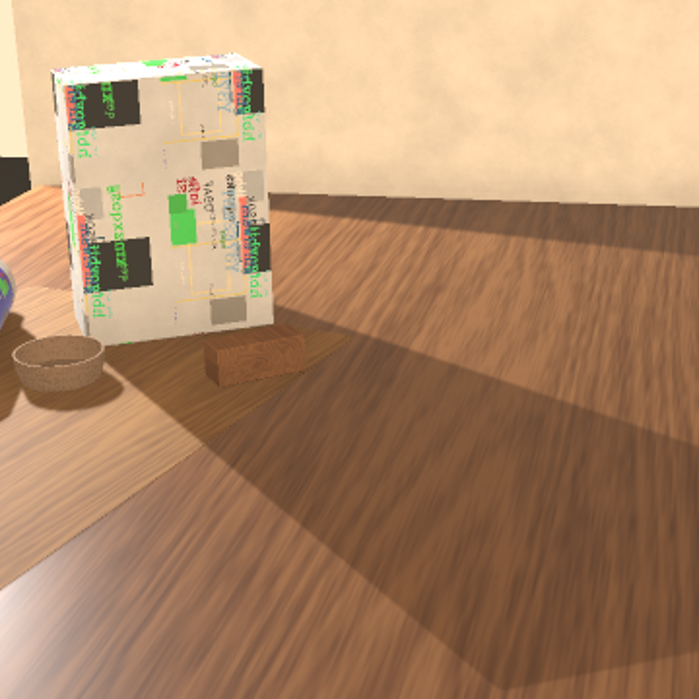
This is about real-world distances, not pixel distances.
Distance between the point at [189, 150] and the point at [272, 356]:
185 millimetres
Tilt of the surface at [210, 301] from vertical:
0 degrees
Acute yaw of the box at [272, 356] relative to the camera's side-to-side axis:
27 degrees
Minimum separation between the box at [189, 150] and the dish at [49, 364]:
25 millimetres
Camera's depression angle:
21 degrees
